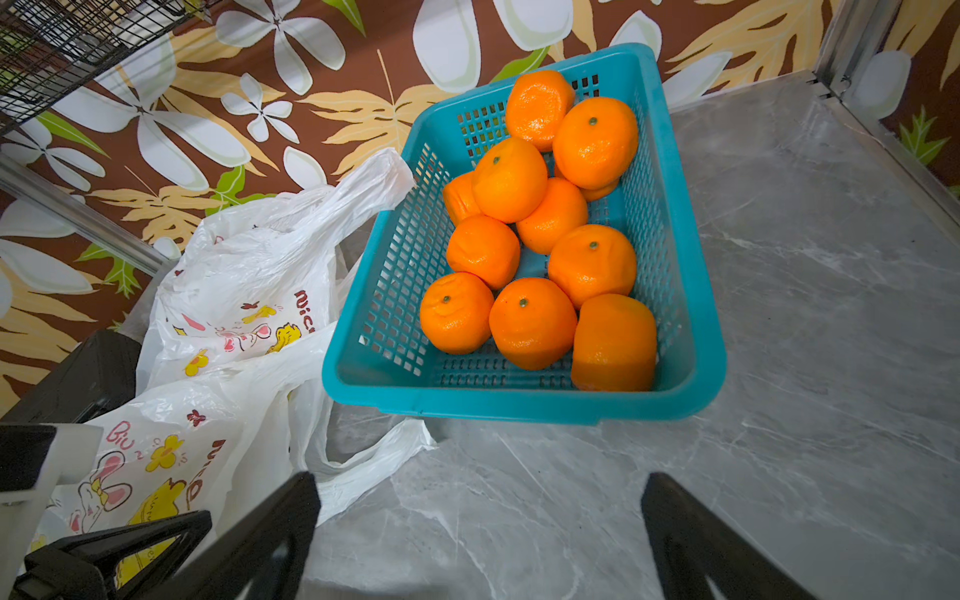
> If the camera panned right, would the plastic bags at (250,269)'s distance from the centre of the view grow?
yes
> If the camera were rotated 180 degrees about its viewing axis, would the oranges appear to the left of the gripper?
yes
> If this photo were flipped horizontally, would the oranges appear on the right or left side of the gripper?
left
